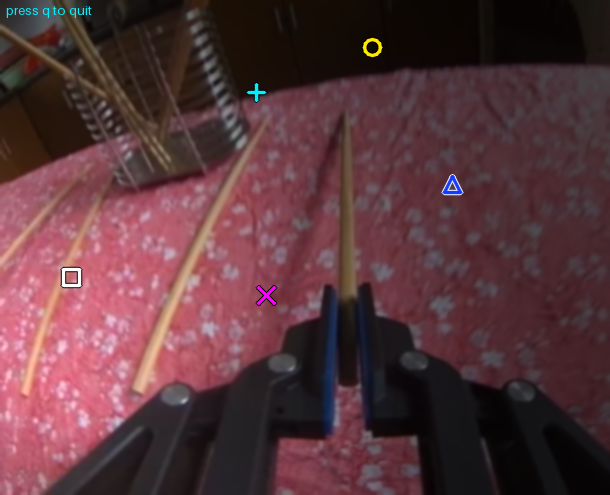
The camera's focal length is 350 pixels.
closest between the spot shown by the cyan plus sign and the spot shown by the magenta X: The spot shown by the magenta X
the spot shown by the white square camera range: 0.243 metres
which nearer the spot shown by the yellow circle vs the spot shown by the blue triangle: The spot shown by the blue triangle
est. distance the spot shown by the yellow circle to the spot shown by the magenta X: 1.347 metres
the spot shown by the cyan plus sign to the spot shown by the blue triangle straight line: 1.354 metres
